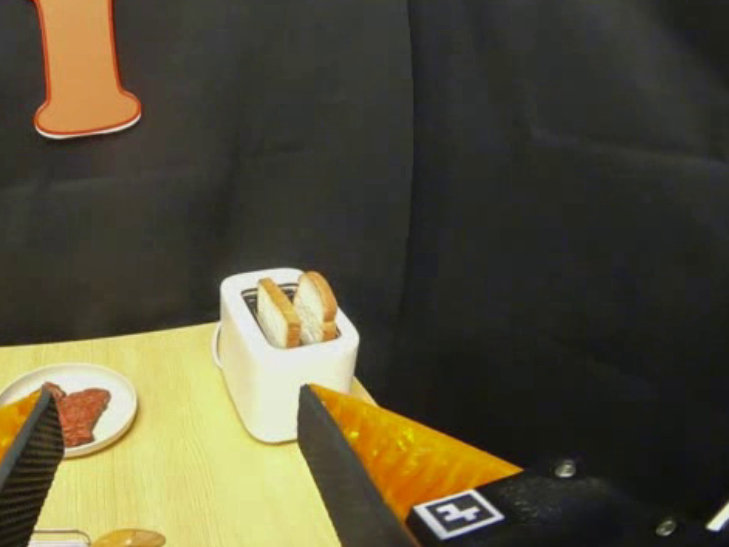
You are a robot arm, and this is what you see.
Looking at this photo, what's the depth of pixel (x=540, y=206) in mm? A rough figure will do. The depth is 734 mm.
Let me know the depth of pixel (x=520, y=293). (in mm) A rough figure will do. The depth is 800 mm.
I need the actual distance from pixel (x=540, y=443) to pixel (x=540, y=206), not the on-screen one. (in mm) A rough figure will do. roughly 461 mm
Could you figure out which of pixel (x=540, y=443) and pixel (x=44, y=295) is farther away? Pixel (x=540, y=443), I'd say.
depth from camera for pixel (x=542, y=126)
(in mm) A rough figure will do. Approximately 687 mm.
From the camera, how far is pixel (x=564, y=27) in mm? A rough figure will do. It's roughly 597 mm from the lens.
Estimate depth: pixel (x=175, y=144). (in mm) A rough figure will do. Somewhere near 690 mm.
